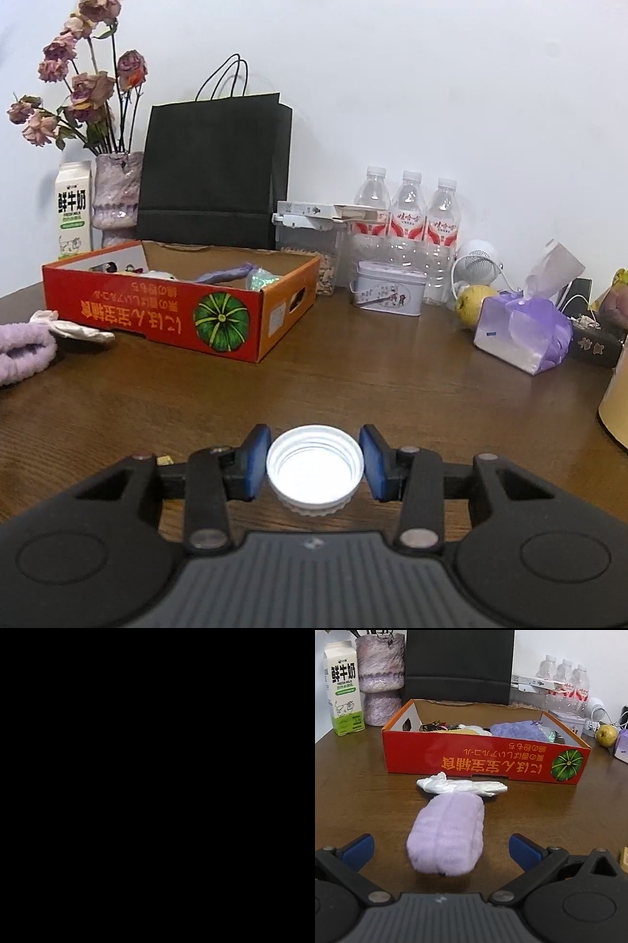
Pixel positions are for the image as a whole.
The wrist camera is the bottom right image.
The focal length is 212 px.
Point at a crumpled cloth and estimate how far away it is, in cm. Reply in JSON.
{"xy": [461, 786], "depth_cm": 23.9}
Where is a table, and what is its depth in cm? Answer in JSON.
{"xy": [330, 793], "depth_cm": 28.0}
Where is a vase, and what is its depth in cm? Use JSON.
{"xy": [381, 679], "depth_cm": 43.7}
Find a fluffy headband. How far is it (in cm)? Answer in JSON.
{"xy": [448, 837], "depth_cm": 15.7}
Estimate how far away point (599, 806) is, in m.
0.266
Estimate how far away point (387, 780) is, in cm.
30.9
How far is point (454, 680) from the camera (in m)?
0.455
